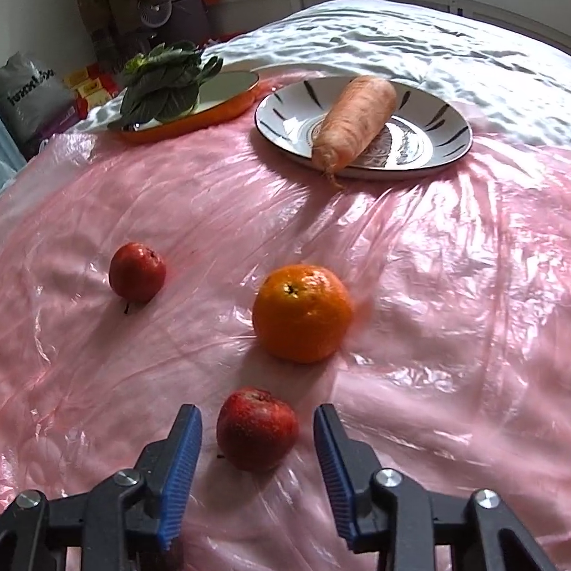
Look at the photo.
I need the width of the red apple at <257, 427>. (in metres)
0.031 metres.
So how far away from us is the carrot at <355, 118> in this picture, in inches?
7.8 inches.
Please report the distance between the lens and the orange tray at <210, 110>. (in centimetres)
27.5 centimetres.
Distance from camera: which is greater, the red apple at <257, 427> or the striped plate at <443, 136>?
The striped plate.
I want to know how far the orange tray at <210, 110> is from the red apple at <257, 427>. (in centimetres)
28.8 centimetres.
